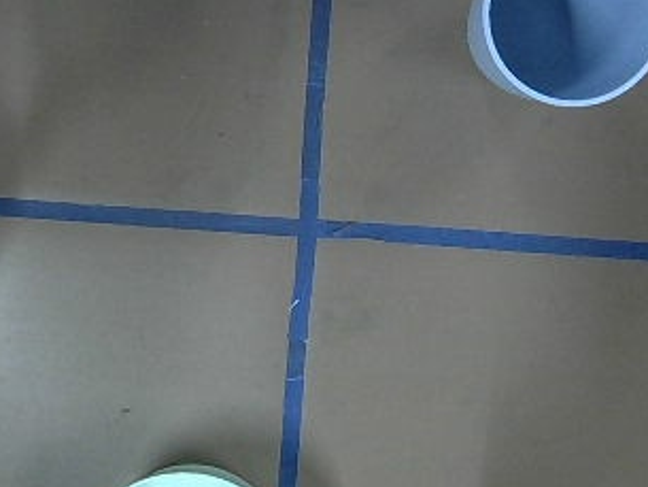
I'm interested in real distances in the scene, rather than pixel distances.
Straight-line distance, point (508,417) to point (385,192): 0.14 m.
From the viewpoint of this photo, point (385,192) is 0.53 m away.
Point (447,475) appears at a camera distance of 0.55 m.
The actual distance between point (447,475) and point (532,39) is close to 0.24 m.
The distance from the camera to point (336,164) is 0.53 m.
